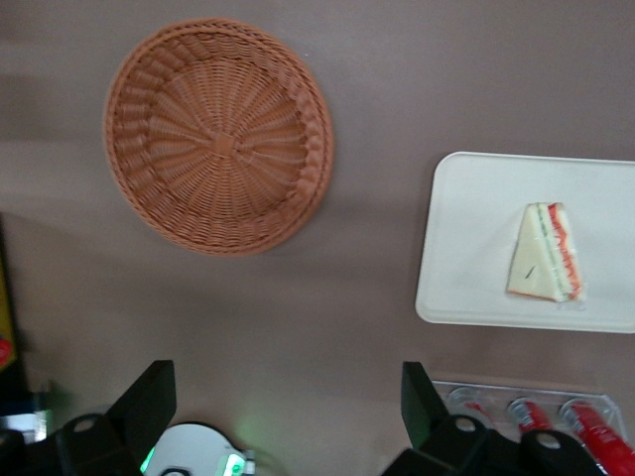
**How far are the fingers' ends from the reddish-brown wicker basket near <219, 133>? Answer in a sentence.**
The reddish-brown wicker basket near <219, 133> lies roughly 0.429 metres from the fingertips.

